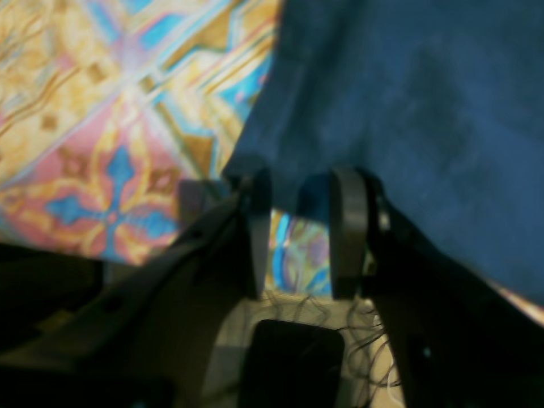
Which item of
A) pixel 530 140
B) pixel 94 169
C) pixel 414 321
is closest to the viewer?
pixel 414 321

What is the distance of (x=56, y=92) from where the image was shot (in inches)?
6.16

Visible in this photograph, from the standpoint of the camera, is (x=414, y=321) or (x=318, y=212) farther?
(x=318, y=212)

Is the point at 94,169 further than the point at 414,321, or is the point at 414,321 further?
the point at 94,169

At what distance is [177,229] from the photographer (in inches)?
6.19

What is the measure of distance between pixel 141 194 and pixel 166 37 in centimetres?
7.3

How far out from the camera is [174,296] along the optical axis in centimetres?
6.9

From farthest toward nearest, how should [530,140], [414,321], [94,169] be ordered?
[94,169] → [530,140] → [414,321]

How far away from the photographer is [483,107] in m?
0.13

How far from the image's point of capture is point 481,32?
124mm

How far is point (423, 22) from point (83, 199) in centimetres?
17.8

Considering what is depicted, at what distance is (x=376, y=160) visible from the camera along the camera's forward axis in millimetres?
138

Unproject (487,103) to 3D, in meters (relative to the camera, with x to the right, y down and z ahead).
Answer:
(0.097, -0.045, 0.127)

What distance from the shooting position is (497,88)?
12.6cm

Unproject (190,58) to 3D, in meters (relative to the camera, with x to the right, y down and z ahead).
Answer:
(-0.036, -0.066, 0.145)

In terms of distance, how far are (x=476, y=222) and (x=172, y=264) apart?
0.13 meters

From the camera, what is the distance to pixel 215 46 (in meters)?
0.14

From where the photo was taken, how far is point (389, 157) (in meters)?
0.14

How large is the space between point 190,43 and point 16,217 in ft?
0.40

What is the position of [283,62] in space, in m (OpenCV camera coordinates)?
(0.005, -0.063, 0.139)

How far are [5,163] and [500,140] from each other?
0.23 meters

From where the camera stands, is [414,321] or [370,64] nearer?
[414,321]
